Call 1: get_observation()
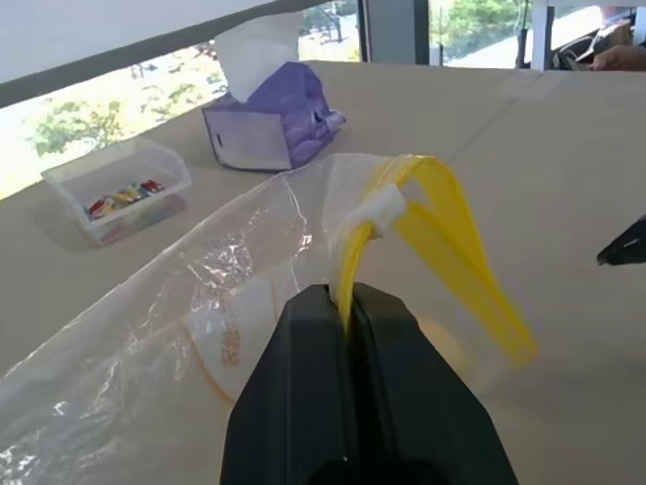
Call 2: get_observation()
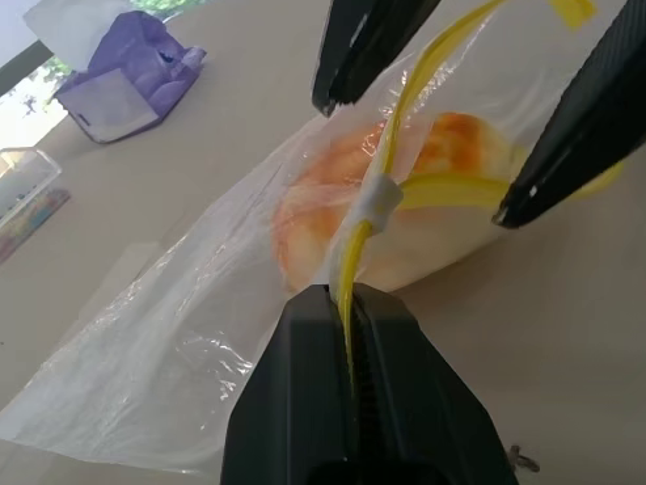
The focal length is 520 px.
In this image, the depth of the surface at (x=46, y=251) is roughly 36.7 cm.
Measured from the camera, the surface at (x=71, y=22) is 42.6 cm away.
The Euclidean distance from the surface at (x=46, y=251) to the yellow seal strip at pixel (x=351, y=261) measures 34.3 cm.
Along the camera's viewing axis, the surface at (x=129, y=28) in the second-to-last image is 73.1 cm out.
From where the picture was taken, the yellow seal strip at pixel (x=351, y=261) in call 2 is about 9.5 cm away.
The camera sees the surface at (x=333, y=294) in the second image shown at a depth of 9.0 cm.
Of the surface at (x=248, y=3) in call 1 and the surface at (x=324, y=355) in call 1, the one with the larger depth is the surface at (x=248, y=3) in call 1.
